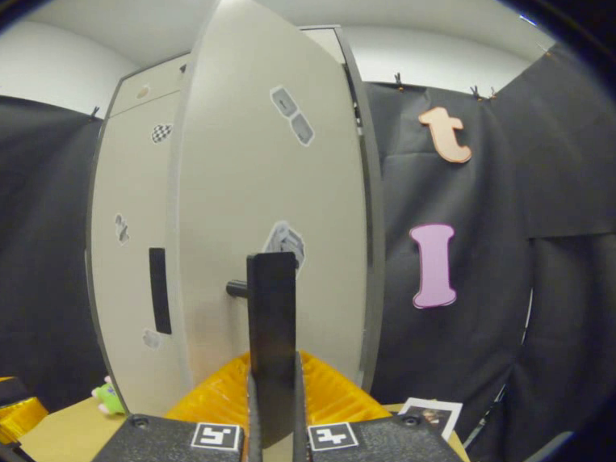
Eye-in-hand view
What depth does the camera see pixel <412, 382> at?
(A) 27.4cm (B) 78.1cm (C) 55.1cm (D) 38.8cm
B
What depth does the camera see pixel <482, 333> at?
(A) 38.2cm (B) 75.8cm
B
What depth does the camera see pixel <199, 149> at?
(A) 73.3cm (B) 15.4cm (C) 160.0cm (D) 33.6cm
B
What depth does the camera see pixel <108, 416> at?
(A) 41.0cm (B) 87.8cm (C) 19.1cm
A
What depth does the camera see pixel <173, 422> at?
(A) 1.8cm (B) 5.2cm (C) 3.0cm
B
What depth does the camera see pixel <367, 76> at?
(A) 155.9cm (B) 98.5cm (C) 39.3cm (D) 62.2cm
B
